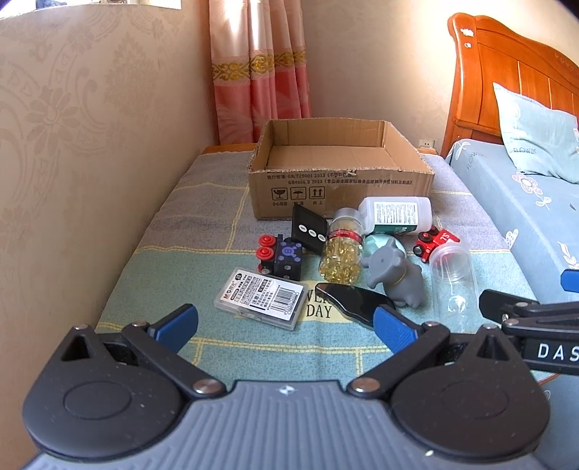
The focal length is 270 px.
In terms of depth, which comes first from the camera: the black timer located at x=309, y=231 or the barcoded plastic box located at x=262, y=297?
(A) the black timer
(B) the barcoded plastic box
(B)
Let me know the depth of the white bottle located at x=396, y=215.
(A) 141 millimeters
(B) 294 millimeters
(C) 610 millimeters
(B)
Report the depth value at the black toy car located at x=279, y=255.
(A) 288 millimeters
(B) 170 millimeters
(A)
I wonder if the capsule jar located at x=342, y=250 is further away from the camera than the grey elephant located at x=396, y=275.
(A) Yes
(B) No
(A)
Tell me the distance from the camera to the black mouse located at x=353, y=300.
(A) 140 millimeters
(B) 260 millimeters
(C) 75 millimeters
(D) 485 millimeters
(B)
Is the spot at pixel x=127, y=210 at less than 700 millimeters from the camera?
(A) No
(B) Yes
(B)
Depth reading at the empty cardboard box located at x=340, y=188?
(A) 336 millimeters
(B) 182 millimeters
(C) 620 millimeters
(A)
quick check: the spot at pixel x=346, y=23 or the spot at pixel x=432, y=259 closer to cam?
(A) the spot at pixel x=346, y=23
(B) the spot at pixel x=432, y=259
(B)
